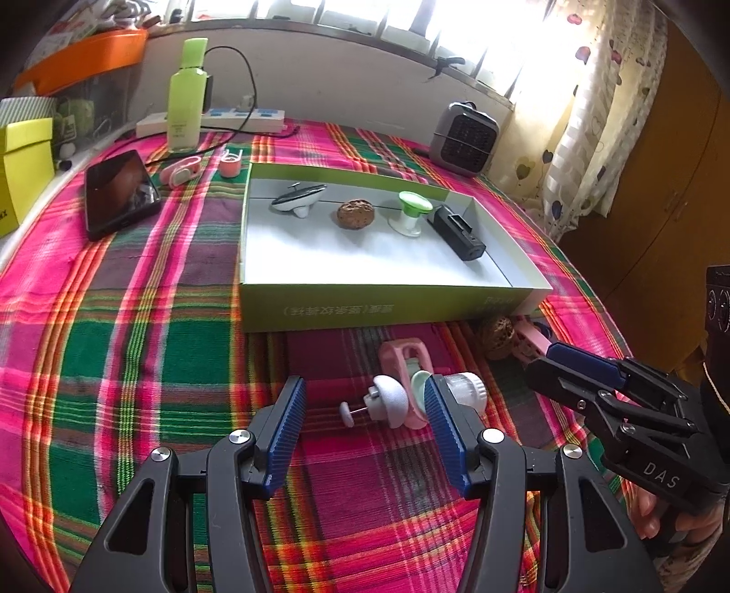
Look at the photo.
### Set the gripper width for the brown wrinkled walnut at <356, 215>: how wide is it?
3.0 cm

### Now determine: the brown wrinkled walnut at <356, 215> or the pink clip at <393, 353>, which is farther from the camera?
the brown wrinkled walnut

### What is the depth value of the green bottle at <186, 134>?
24.1 cm

